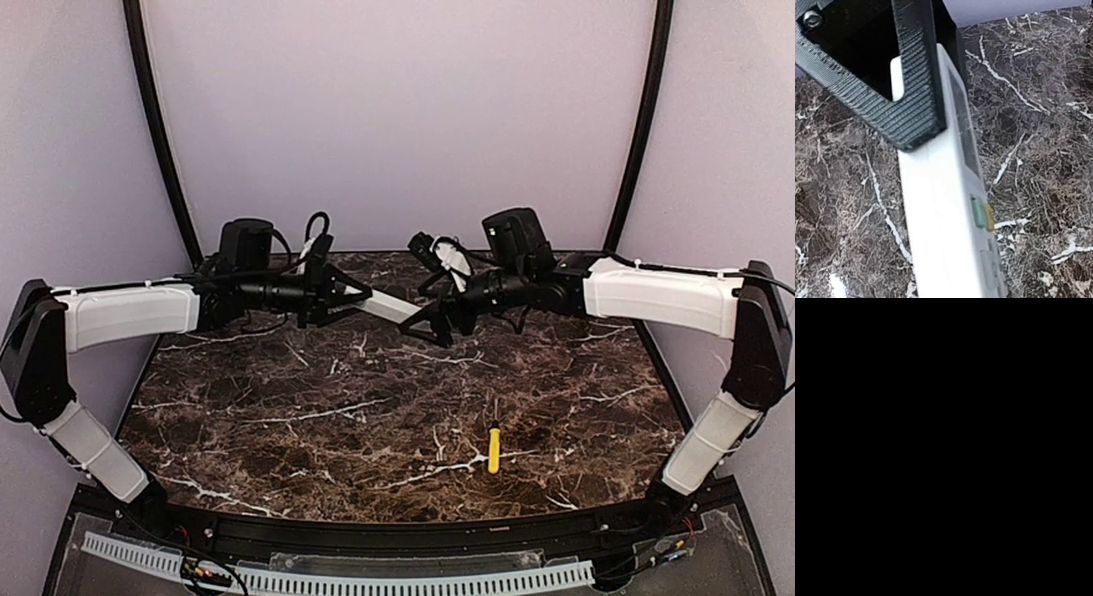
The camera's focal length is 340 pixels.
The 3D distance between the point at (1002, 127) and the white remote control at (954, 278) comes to 36.0 cm.
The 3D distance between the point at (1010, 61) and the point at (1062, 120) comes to 15.5 cm.
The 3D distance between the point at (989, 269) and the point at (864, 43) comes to 10.1 cm.
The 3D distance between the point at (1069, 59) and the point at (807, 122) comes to 42.8 cm.
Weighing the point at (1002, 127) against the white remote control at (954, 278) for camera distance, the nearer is the white remote control at (954, 278).
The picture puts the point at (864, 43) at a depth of 13.7 cm.
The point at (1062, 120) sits 42.8 cm from the camera.
